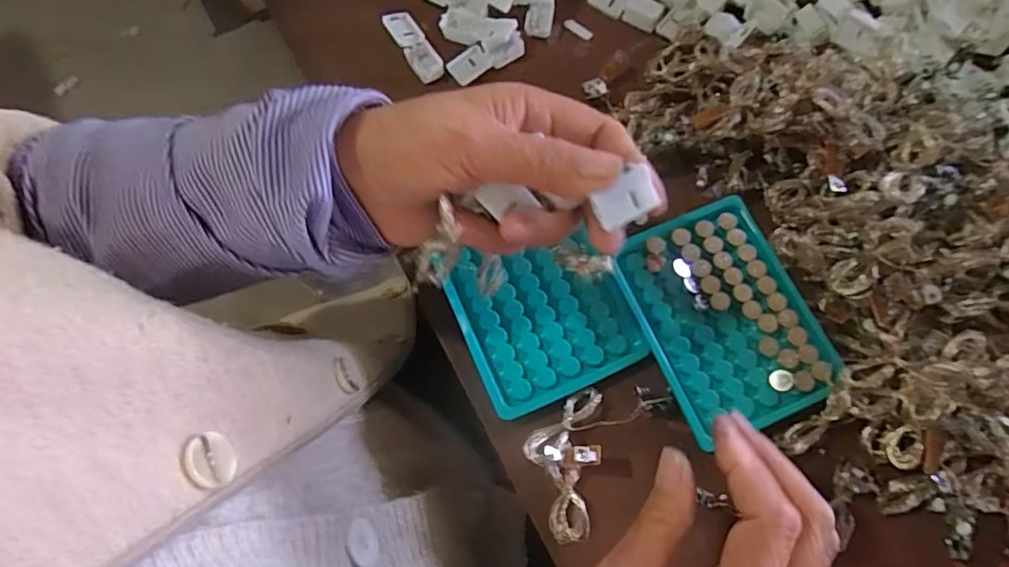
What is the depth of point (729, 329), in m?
0.333
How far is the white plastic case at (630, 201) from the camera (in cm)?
24.1
